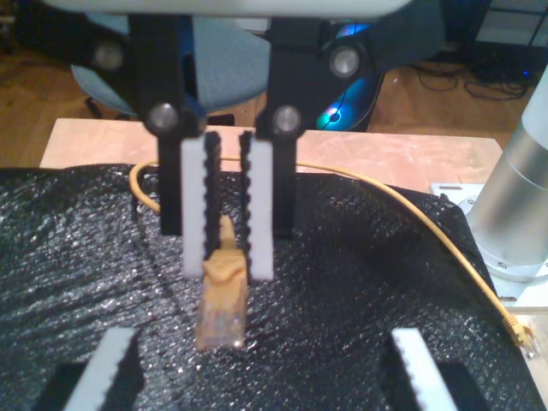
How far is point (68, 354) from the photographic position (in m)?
0.371

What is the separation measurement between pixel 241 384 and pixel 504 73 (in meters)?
2.980

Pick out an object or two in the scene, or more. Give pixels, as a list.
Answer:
- plug (222,300)

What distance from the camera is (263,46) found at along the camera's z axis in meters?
1.503

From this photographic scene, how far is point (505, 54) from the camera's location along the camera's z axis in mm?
2922

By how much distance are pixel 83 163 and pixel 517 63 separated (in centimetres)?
290.3

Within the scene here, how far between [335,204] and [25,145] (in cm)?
178.0

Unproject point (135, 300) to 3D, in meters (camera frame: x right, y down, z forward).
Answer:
(-0.108, 0.070, 0.405)

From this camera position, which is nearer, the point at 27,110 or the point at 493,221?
the point at 493,221

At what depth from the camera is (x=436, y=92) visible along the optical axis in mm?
2691

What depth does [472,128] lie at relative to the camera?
8.203 feet

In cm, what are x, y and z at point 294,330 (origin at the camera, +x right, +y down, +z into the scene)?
(1.5, 9.2, 39.8)

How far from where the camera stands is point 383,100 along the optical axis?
2580 millimetres

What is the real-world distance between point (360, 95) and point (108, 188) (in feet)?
5.690

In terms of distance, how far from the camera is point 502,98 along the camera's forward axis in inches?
107.22

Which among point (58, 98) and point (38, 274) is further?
point (58, 98)

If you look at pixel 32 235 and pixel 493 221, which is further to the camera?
pixel 493 221

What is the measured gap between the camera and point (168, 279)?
0.421 m
